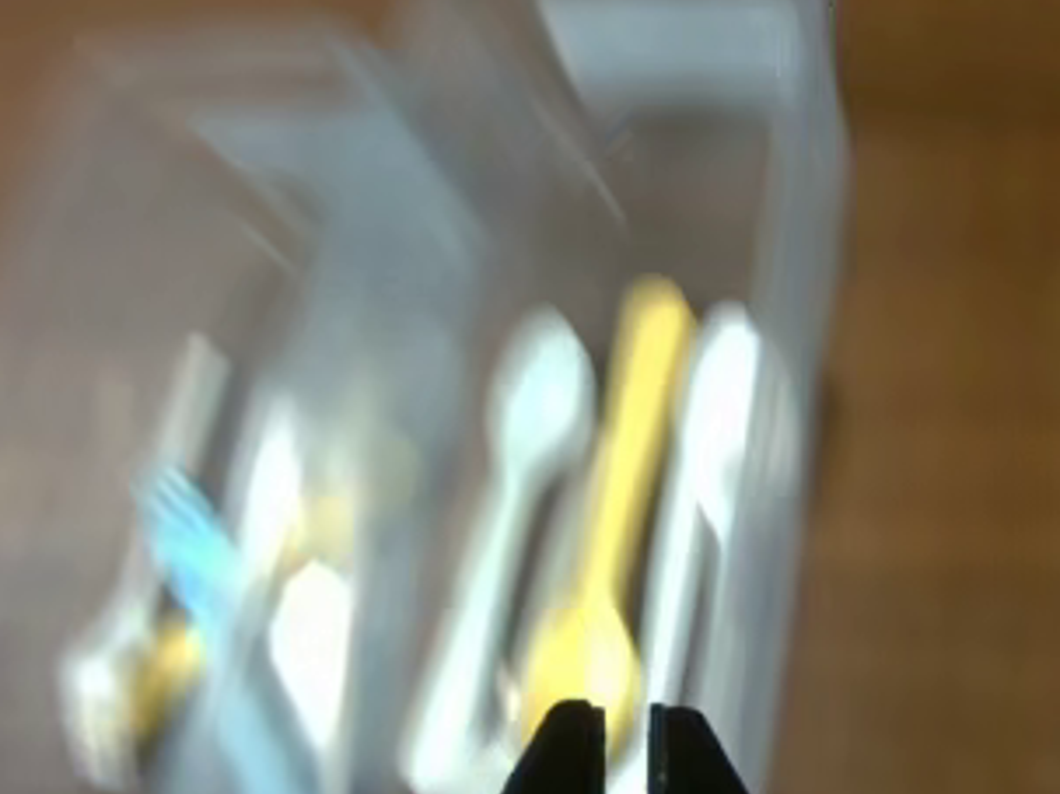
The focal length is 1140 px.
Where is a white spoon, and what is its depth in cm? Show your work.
Location: (543, 379)
Endpoints: (447, 789), (563, 324)
Size in the image = sqrt((563 - 447)^2 + (789 - 324)^2) = 479 px
Physical size ≈ 16.1 cm
Distance from the camera = focal length * physical size / size in the image = 1140 * 16.1 / 479 = 38.3 cm
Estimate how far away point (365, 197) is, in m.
0.471
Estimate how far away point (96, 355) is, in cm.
48.8
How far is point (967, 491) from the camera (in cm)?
34.8
